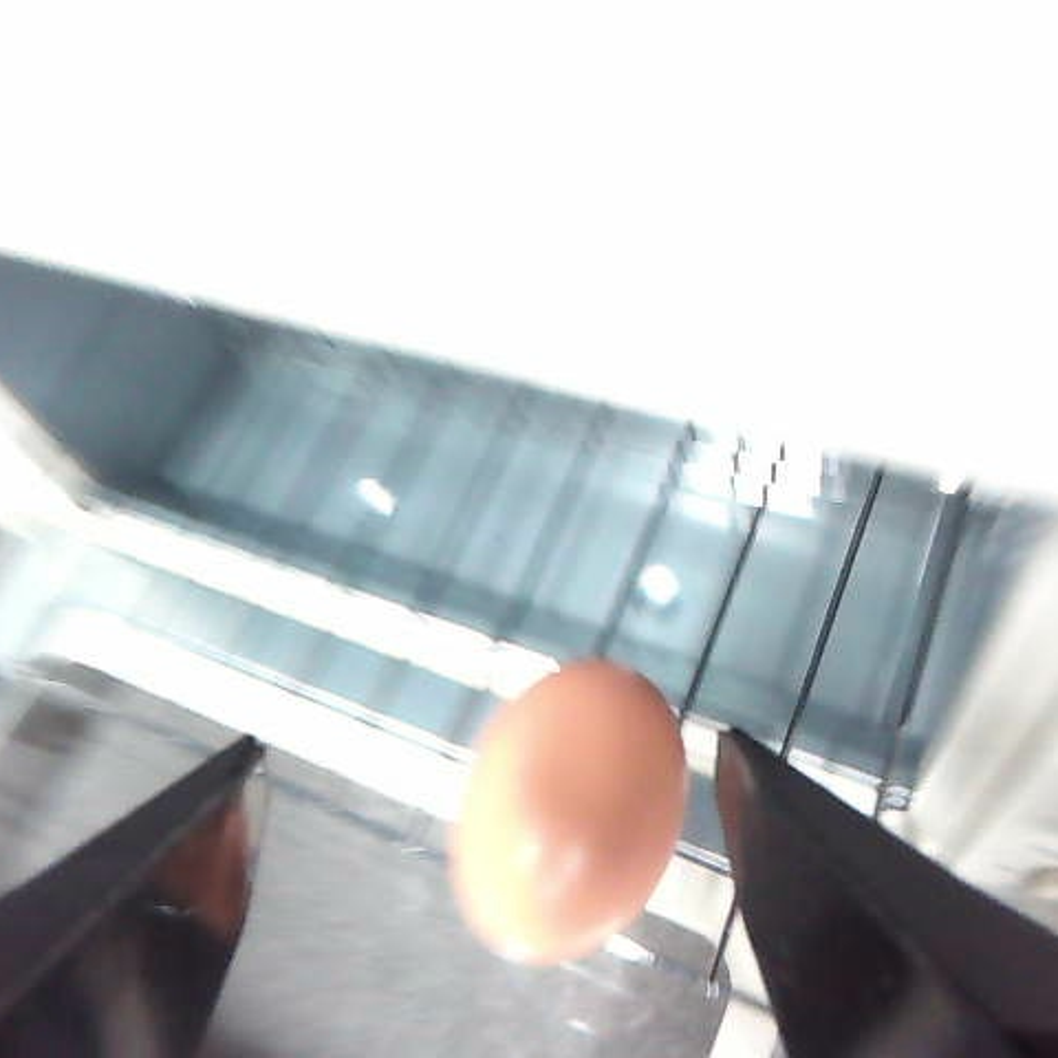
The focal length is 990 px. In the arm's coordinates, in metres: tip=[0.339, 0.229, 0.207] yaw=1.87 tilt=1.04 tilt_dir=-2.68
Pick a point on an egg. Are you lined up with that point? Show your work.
Egg: pixel (571, 805)
Spot straight below the gripper: (601, 935)
Error right in the picture ~ -0.003 m
Error up in the picture ~ 0.022 m
Picture right, in the arm's axes = (cos(yaw), sin(yaw)) = (cos(1.87), sin(1.87)) = (-0.295, 0.956)
Picture up, in the arm's axes = (-sin(yaw), cos(yaw)) = (-0.956, -0.295)
Move = error right * picture right + error up * picture up = -0.003 * (-0.295, 0.956) + 0.022 * (-0.956, -0.295) = (-0.020, -0.009) m
Target = tip + move = (0.339, 0.229) + (-0.020, -0.009) = (0.319, 0.220) m
Length of the move = sqrt((-0.020)**2 + (-0.009)**2) = 0.022 m
Lined up (within 0.02 m)? 0.022 >= 0.02, so no
